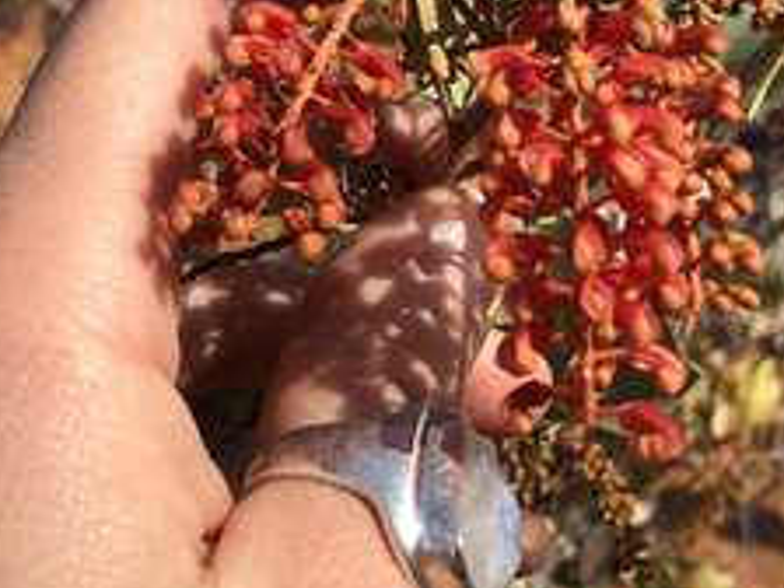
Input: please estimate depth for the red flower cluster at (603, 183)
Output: Roughly 22.8 cm.
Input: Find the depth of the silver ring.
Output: Roughly 22.9 cm.
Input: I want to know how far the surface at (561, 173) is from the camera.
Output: Roughly 21.4 cm.
